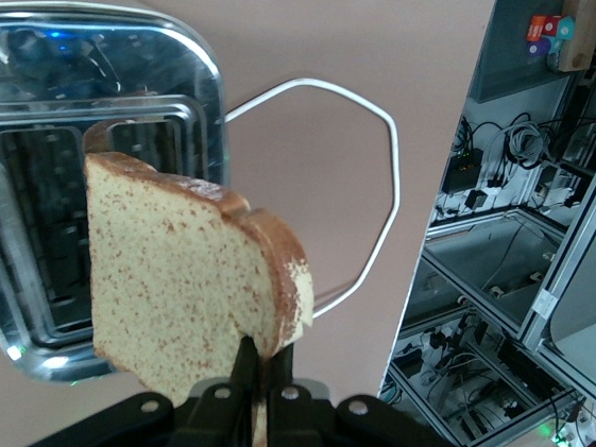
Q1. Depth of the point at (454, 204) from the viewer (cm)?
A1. It's 175.1 cm away.

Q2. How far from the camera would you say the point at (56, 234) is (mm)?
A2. The depth is 243 mm.

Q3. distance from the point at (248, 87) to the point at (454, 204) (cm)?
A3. About 150.4 cm, straight-line.

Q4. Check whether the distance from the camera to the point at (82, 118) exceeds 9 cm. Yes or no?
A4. yes

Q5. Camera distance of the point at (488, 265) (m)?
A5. The point at (488, 265) sits about 2.318 m away.

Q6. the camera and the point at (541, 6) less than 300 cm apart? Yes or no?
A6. yes

